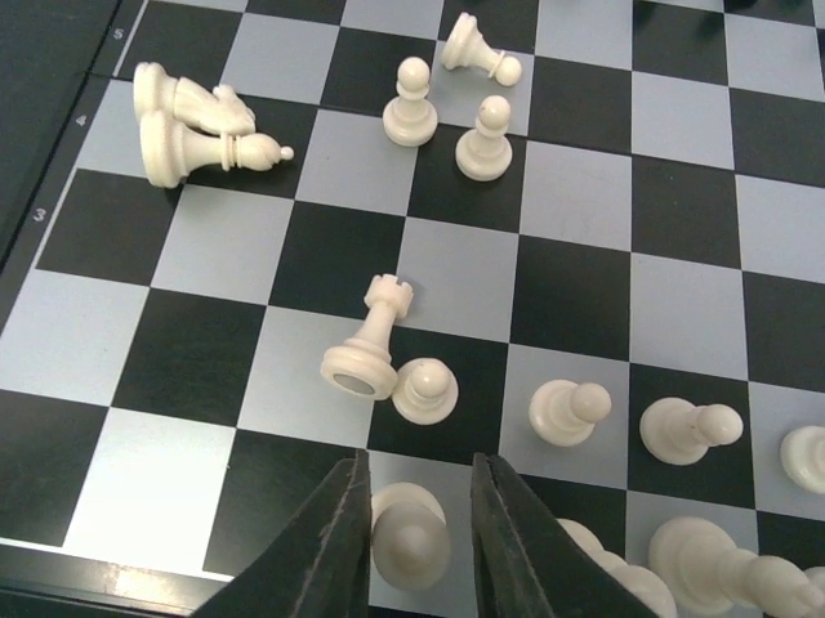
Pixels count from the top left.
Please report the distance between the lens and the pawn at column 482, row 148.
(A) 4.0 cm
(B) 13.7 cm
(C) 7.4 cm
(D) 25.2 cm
(B) 13.7 cm
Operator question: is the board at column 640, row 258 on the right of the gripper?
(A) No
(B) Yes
(B) Yes
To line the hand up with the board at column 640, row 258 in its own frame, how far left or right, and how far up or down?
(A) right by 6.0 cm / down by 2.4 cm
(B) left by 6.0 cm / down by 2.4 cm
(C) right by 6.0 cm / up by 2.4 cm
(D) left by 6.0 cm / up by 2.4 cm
(C) right by 6.0 cm / up by 2.4 cm
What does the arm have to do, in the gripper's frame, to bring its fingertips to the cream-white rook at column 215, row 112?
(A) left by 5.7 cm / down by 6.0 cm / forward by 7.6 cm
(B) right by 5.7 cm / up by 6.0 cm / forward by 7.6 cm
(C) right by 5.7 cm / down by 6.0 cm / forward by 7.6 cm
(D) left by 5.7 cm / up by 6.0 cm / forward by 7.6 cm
(D) left by 5.7 cm / up by 6.0 cm / forward by 7.6 cm
